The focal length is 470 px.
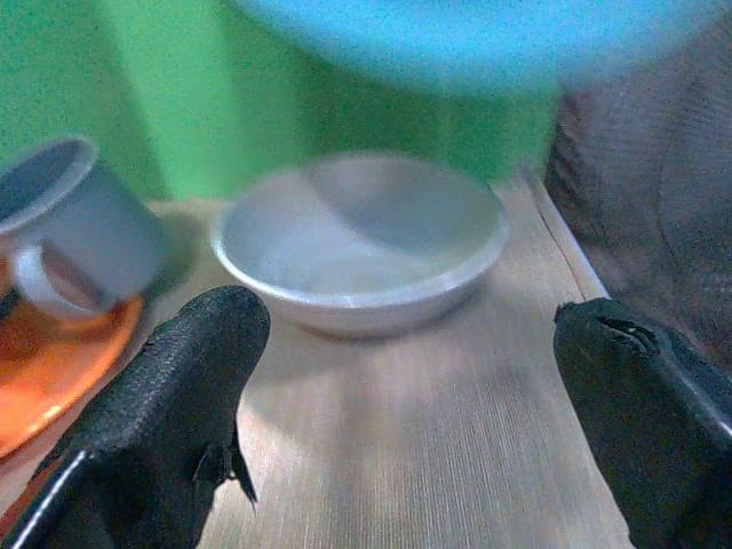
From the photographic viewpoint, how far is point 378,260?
0.307 meters

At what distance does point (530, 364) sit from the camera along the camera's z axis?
0.788 feet

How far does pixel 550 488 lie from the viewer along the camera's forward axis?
18.9 cm

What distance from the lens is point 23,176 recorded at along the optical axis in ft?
0.896

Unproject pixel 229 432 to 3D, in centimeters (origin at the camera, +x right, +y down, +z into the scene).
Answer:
(-2.4, 2.8, 8.1)

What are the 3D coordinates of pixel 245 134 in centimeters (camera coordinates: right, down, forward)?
(-9.5, -10.6, 35.5)

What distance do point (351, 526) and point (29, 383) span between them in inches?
7.40

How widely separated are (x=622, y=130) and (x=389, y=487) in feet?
1.303

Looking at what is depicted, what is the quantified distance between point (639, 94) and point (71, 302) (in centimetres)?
47.2

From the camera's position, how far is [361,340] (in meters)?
0.260

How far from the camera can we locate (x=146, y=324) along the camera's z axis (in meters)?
0.279

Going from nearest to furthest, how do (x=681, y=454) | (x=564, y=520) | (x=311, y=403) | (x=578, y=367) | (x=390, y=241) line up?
1. (x=681, y=454)
2. (x=578, y=367)
3. (x=564, y=520)
4. (x=311, y=403)
5. (x=390, y=241)

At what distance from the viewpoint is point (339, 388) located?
0.237m

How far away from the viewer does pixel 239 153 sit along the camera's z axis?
36.4 centimetres

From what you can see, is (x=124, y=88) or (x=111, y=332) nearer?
(x=111, y=332)

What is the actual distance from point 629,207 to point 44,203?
49.1 cm

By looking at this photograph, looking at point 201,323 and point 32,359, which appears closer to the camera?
point 201,323

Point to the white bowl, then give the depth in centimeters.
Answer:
(360, 247), 31.6 centimeters
